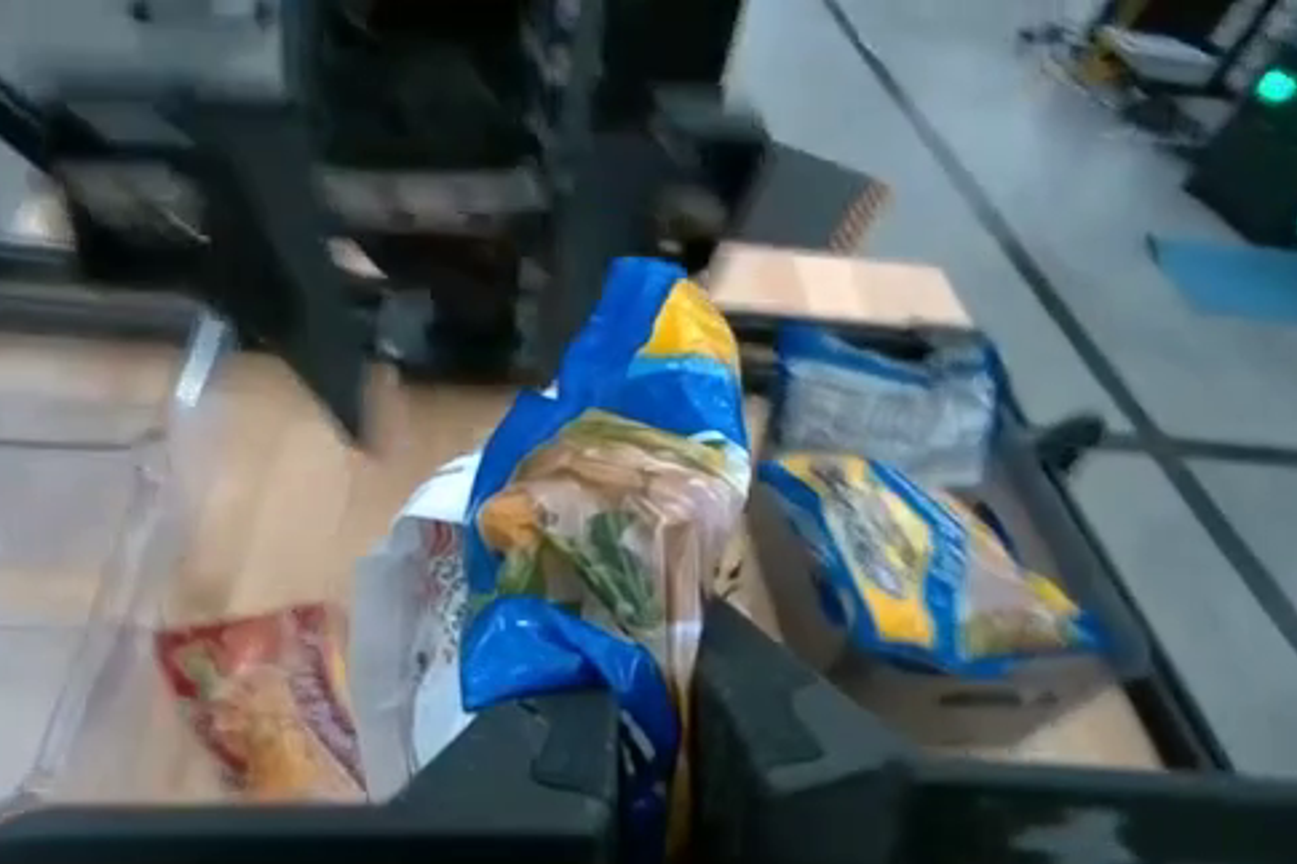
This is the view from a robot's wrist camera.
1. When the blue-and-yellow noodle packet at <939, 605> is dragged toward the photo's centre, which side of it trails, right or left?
right
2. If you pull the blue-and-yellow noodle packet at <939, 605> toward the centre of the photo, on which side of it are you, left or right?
left
